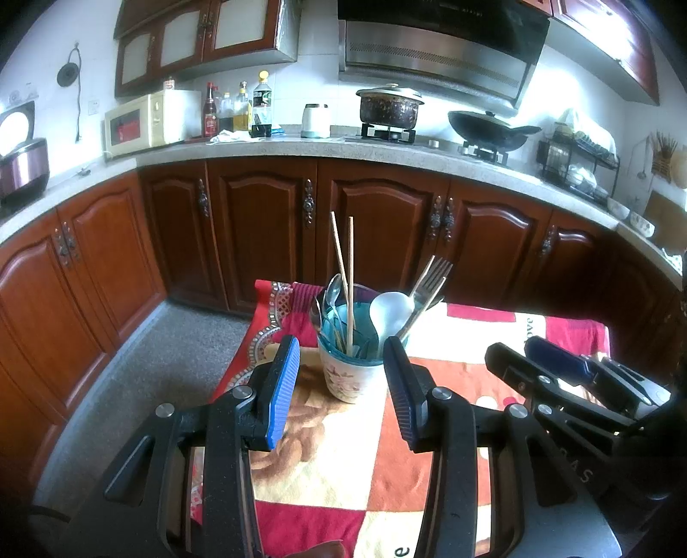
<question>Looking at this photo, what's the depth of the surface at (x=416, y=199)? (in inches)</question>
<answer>The surface at (x=416, y=199) sits about 29.7 inches away.</answer>
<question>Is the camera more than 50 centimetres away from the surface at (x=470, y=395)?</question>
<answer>No.</answer>
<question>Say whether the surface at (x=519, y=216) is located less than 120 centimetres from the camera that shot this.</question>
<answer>Yes.</answer>
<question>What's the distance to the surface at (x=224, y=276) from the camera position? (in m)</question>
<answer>1.033 metres from the camera.</answer>
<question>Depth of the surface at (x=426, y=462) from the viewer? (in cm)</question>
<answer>That's 27.9 centimetres.</answer>
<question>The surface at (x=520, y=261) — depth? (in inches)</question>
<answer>Roughly 31.0 inches from the viewpoint.</answer>
